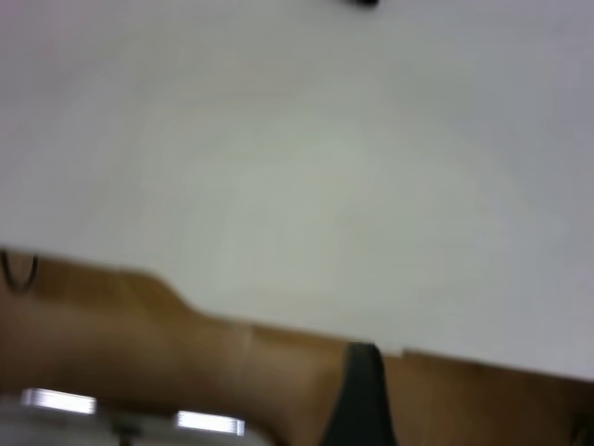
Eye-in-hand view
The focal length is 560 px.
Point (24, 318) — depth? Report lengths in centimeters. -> 44.9
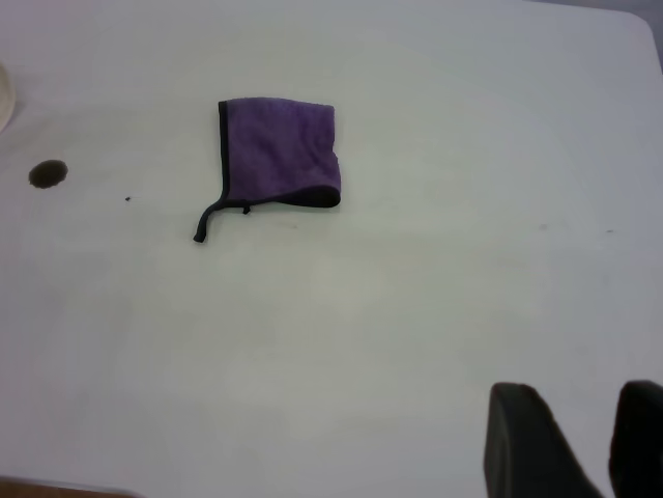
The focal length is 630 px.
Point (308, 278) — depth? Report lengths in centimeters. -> 53.0
